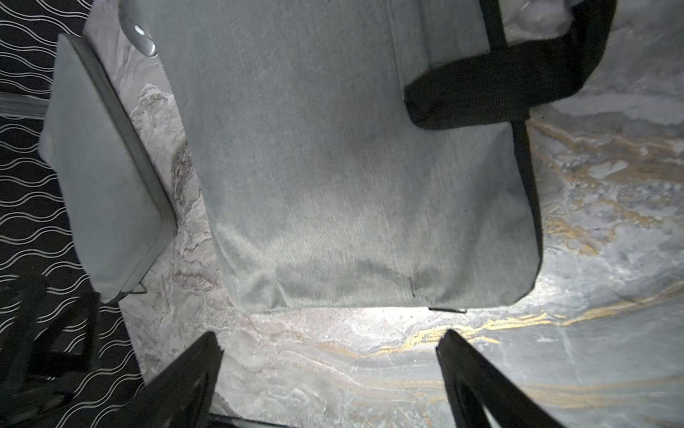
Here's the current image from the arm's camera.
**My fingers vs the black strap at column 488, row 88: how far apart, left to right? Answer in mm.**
85 mm to the right, roughly.

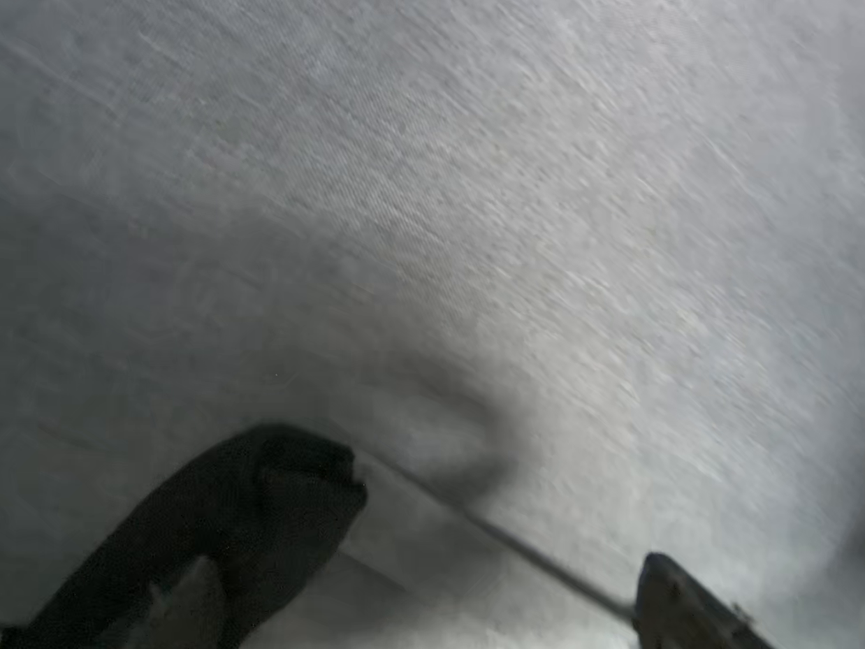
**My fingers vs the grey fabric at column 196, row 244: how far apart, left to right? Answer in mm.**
59 mm to the left, roughly.

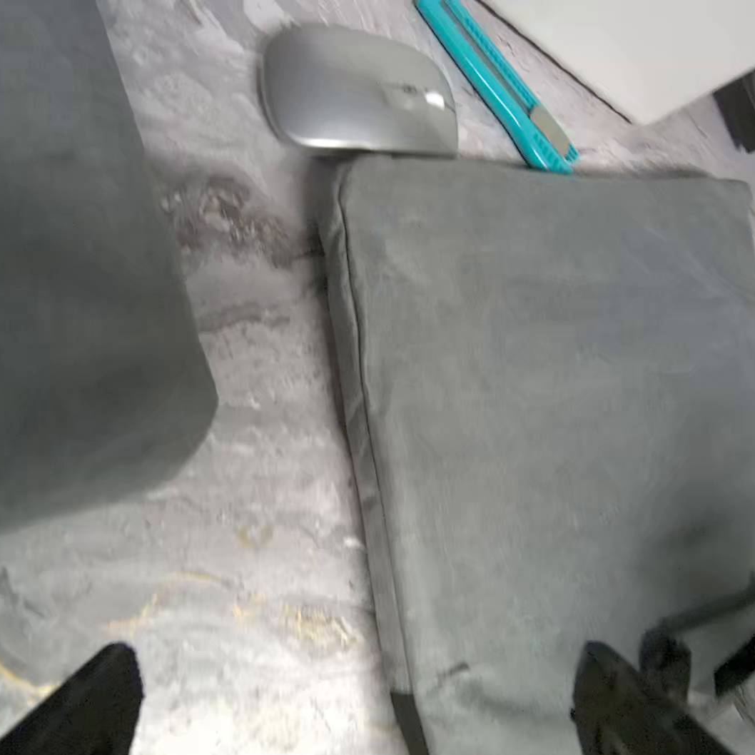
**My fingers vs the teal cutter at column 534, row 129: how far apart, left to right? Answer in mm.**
106 mm to the right, roughly.

